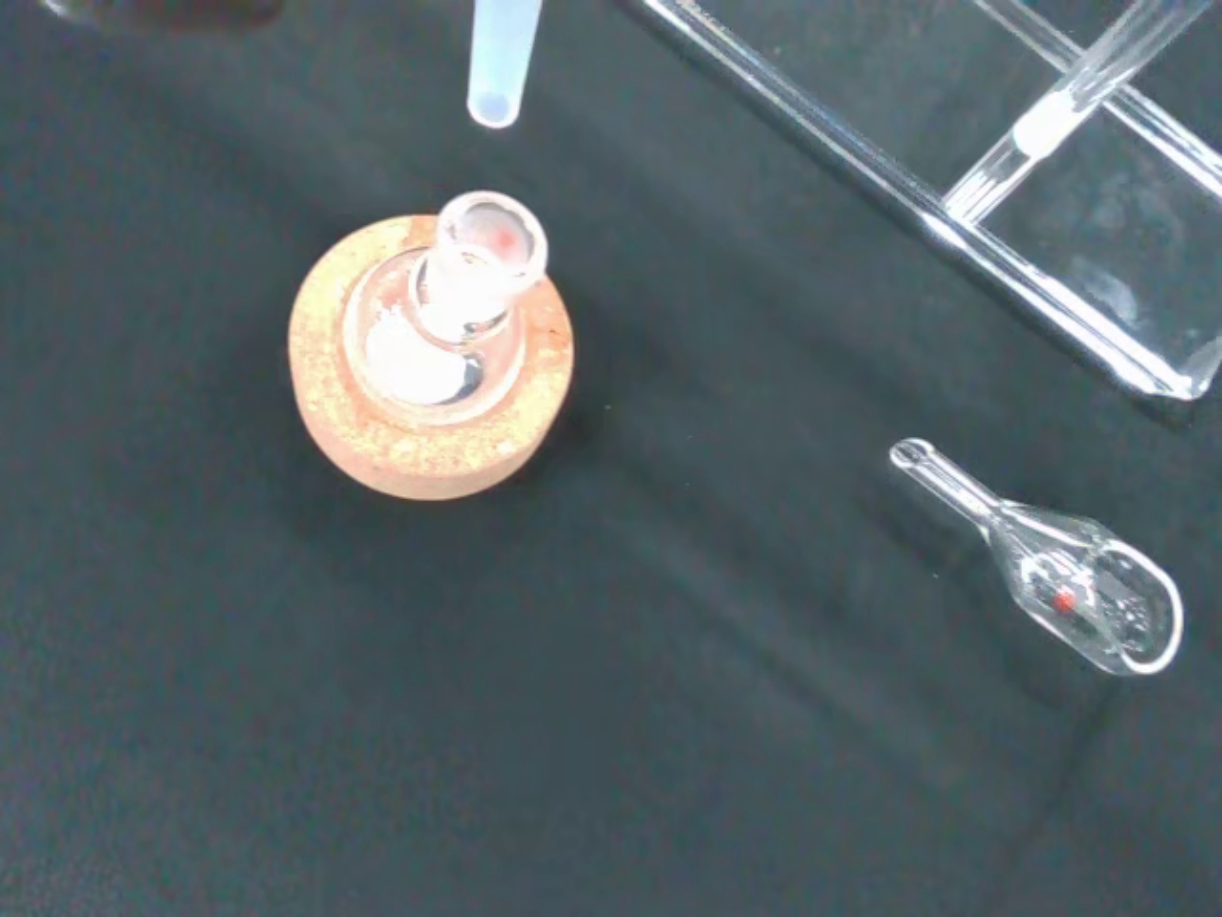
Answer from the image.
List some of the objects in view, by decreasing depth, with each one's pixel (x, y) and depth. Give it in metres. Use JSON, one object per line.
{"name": "glass tube", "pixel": [1146, 27], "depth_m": 0.387}
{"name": "pear-shaped glass flask", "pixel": [1096, 593], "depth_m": 0.371}

